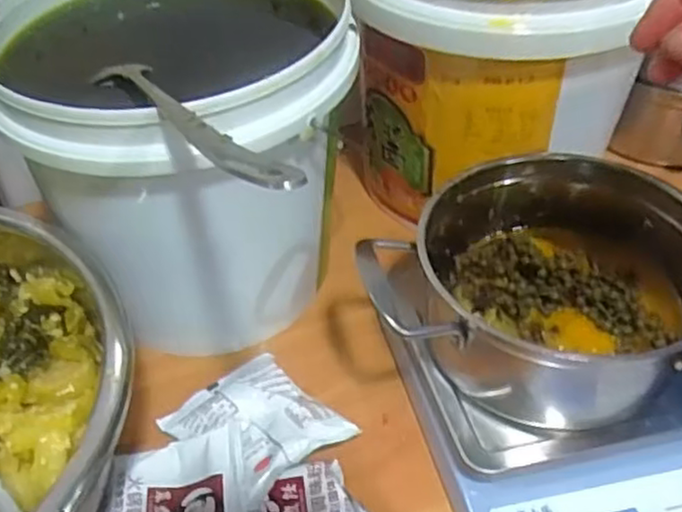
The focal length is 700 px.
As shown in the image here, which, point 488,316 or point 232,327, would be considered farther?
point 232,327

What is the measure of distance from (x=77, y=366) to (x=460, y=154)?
0.922 ft

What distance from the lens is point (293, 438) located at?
0.384 meters

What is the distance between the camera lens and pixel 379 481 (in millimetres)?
402

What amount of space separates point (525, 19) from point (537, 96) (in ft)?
0.192

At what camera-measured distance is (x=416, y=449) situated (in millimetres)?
418

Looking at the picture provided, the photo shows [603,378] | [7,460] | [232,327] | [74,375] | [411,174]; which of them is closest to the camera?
[7,460]

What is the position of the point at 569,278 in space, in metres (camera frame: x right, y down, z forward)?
(0.121, 0.013, 0.390)

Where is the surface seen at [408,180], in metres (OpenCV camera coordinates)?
(0.047, -0.053, 0.514)

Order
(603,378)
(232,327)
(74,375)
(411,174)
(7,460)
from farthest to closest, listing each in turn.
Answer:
(411,174)
(232,327)
(603,378)
(74,375)
(7,460)

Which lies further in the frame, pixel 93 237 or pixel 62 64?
pixel 62 64

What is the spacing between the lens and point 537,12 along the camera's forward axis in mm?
395

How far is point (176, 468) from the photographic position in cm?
38.5

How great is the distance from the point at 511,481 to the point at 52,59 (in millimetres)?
383

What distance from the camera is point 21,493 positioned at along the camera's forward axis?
28.4 cm

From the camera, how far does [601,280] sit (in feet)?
1.274

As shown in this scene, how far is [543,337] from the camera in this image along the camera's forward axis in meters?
0.375

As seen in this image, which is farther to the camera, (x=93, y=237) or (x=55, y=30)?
(x=55, y=30)

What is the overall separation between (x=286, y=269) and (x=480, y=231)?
122mm

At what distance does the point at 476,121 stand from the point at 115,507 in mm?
317

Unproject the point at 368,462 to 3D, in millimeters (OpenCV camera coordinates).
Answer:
(15, 121, 409)

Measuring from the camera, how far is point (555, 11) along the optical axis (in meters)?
0.393

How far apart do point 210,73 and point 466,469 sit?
0.354 meters
